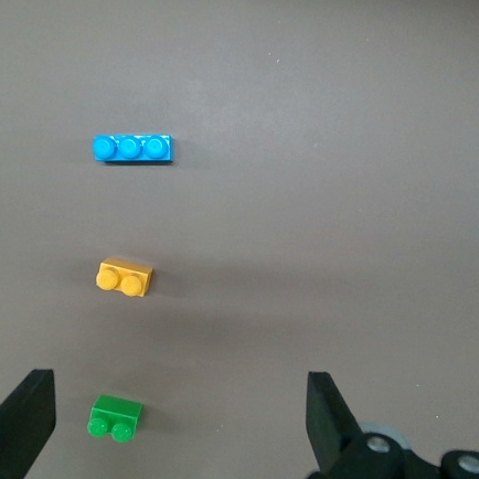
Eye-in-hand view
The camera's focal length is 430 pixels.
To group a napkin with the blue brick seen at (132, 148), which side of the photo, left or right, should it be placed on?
left
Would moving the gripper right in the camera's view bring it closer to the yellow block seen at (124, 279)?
no
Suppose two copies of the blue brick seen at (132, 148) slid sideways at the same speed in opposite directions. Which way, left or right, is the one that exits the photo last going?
right
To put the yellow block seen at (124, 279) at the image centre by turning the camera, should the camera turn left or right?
left
